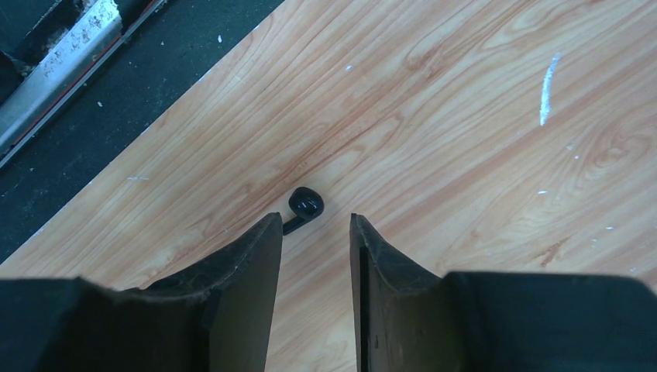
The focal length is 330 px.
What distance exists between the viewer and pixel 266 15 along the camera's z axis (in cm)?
15.9

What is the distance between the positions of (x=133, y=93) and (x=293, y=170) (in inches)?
3.65

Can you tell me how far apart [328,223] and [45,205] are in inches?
6.50

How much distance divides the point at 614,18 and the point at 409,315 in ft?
0.619

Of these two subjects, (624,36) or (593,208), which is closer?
(624,36)

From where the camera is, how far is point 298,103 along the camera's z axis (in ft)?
0.523

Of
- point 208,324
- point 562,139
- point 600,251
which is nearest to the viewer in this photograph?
point 208,324

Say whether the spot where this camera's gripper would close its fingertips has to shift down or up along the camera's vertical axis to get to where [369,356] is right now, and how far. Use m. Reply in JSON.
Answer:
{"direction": "down", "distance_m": 0.025}

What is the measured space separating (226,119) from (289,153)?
0.034 m

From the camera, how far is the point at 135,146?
16.2 cm

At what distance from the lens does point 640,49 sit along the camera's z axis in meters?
0.159

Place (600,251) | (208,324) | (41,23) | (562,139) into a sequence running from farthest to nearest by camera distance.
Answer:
(600,251)
(562,139)
(41,23)
(208,324)

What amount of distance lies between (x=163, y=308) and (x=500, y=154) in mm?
177

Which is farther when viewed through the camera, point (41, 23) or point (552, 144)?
point (552, 144)

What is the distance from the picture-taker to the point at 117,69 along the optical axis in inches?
6.60

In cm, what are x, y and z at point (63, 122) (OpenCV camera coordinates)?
(-14.0, -3.3, 17.6)

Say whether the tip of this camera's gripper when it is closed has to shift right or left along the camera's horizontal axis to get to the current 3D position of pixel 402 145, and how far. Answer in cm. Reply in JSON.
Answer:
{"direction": "right", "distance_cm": 4.6}

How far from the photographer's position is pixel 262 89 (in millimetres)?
156

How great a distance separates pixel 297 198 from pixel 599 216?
0.177 m

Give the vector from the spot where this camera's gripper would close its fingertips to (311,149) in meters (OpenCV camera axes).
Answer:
(-0.001, -0.035, 0.019)

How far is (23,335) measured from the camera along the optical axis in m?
0.031

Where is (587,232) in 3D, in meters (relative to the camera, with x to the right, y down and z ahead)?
(0.158, 0.029, 0.198)

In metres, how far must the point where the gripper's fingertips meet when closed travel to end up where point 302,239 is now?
0.041

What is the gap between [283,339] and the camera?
0.215 metres

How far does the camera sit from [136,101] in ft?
0.570

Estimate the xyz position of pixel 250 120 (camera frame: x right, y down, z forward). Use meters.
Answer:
(-0.036, -0.031, 0.161)

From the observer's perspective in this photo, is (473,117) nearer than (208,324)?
No
